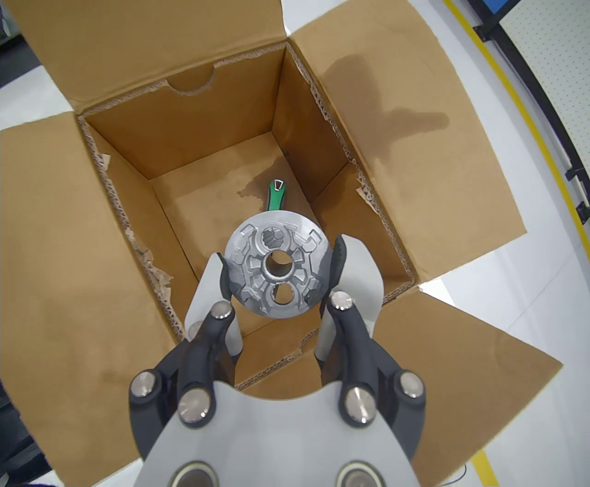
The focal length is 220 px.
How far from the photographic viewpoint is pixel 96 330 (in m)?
0.168

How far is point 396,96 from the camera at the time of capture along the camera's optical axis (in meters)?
0.216

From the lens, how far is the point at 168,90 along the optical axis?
8.53 inches

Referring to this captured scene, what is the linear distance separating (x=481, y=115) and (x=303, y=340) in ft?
6.076

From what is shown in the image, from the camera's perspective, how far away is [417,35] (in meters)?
0.206

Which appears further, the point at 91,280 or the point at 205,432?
the point at 91,280

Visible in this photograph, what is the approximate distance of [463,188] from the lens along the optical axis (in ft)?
0.706

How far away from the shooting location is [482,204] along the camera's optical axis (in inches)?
8.44

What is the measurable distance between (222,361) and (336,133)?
0.240 m

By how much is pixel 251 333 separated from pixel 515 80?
239.2 cm

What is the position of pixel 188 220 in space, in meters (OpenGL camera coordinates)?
(-0.155, 0.037, -0.343)

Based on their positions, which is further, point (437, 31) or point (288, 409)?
point (437, 31)

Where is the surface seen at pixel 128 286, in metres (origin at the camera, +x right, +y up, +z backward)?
(-0.131, -0.034, -0.181)

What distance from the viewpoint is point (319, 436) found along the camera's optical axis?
0.169ft

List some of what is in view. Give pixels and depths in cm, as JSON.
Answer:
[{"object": "box", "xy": [184, 137], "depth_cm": 29.3}, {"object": "round grey metal disc", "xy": [276, 269], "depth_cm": 12.3}, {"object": "green handle", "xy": [276, 197], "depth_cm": 34.5}]

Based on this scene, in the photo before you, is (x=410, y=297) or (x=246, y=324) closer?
(x=410, y=297)

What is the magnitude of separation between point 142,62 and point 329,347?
0.920 feet

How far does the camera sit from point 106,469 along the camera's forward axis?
0.490ft
